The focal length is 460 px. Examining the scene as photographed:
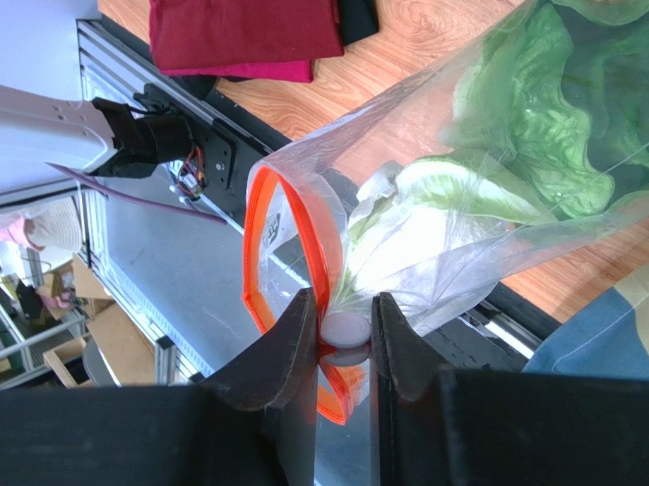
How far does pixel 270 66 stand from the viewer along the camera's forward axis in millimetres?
465

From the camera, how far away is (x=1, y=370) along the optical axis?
4141 mm

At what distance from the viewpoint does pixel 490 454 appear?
30 millimetres

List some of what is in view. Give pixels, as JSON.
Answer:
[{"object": "zipper", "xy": [251, 247]}, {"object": "cabbage", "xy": [628, 87]}]

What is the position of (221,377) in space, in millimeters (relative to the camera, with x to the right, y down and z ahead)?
(-18, 23, 80)

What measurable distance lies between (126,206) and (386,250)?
812mm

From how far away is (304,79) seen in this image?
1.495 feet

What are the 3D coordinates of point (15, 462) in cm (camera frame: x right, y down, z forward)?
(-2.1, 1.5, 3.2)

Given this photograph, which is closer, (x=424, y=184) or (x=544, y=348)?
(x=424, y=184)

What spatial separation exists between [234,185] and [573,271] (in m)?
0.416

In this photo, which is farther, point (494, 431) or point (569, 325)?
point (569, 325)

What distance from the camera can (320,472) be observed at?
0.711 metres

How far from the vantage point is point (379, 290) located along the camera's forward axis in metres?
0.140

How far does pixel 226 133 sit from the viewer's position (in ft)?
1.904

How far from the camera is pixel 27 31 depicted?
2.353 feet

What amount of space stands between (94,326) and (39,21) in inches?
37.14

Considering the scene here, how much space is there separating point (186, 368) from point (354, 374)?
0.871 m

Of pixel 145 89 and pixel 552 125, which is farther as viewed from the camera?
pixel 145 89
